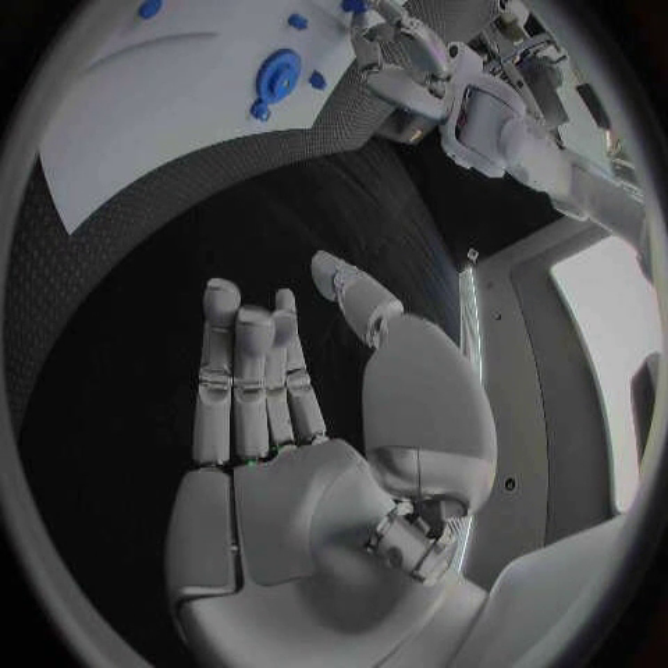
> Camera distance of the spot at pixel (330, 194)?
Roughly 101.9 cm.
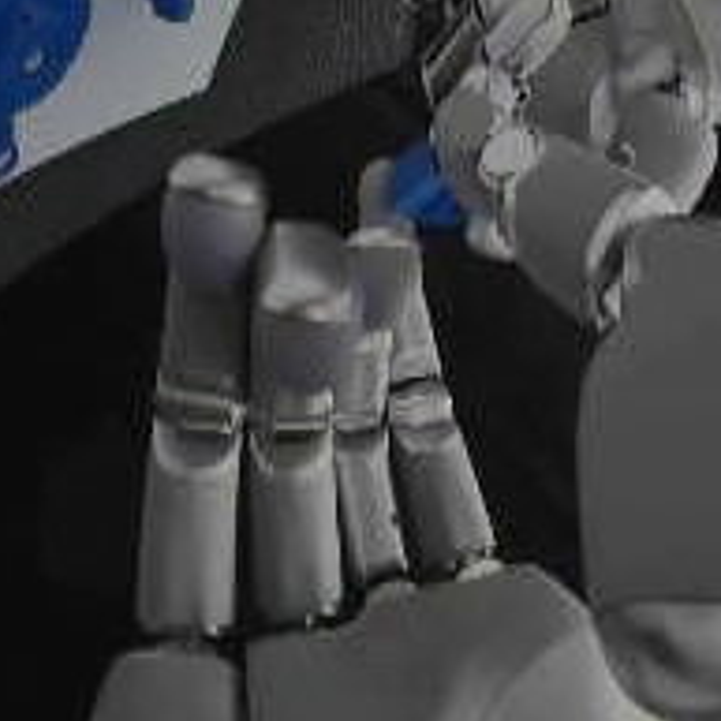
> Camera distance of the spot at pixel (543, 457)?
Roughly 115.4 cm.
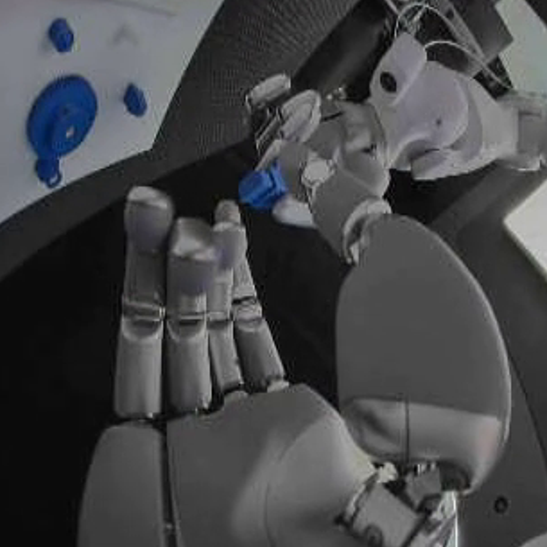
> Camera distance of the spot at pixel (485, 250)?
Roughly 162.5 cm.
